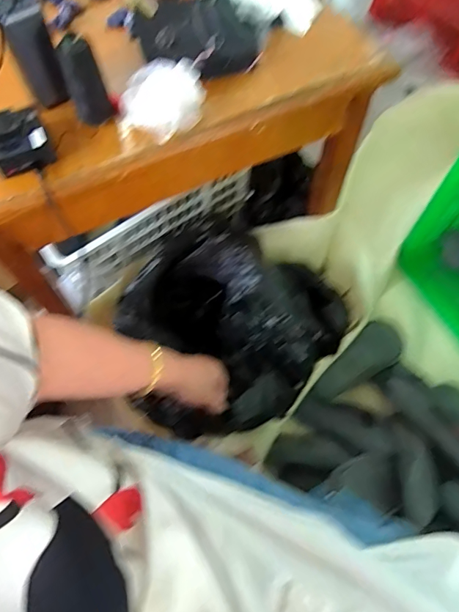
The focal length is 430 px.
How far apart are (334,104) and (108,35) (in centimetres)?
35.3

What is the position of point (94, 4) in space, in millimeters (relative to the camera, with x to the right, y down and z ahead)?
(-220, -493, 636)

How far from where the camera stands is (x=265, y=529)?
0.450m

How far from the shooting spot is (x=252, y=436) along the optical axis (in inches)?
32.56

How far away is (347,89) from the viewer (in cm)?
57.8

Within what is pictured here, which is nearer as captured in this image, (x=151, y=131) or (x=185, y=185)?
(x=151, y=131)

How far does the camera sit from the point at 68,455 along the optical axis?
0.390 m

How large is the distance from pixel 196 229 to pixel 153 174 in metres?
0.312

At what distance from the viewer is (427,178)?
1130mm

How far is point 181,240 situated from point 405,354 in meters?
0.546

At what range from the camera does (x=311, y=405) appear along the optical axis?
952 millimetres

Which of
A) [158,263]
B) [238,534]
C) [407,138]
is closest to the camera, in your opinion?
[238,534]

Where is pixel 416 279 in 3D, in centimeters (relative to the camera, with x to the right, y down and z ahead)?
(43.5, -7.1, 104.7)

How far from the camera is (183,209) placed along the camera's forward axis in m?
0.931

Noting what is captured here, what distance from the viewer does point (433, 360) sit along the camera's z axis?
1002mm

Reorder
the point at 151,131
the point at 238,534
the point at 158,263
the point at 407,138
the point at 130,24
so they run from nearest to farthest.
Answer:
the point at 238,534, the point at 151,131, the point at 130,24, the point at 158,263, the point at 407,138

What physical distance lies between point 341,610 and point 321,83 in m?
0.587

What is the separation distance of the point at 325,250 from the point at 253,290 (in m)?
0.335

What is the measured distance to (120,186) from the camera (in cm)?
53.0

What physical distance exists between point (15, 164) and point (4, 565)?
1.394 ft

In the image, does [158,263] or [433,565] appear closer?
[433,565]

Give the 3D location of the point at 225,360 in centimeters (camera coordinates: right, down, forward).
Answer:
(-1.1, 9.6, 83.9)

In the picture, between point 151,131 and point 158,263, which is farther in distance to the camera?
point 158,263
